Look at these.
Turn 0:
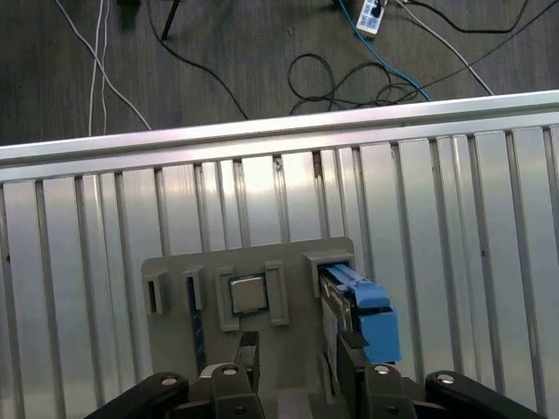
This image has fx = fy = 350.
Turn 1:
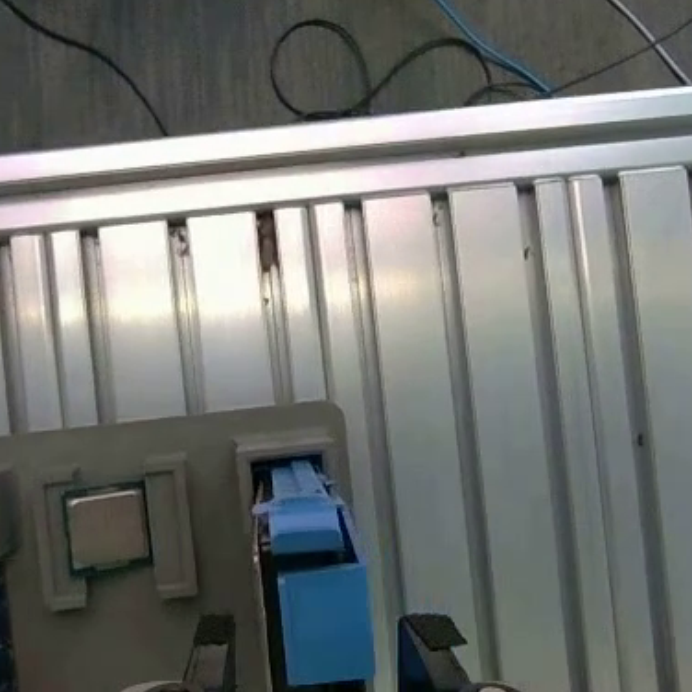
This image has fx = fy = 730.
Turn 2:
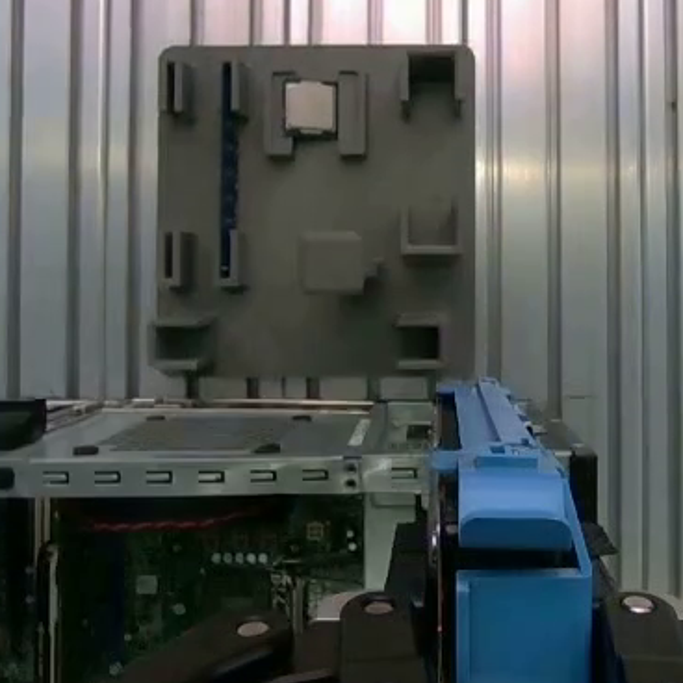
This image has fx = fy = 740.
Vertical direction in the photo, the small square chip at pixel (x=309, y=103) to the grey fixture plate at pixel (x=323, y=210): down.
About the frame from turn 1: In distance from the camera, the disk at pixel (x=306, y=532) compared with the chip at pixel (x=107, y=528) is closer.
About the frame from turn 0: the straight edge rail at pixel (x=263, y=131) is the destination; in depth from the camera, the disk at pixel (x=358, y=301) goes farther
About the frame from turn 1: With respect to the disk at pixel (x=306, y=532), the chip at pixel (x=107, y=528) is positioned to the left in the frame.
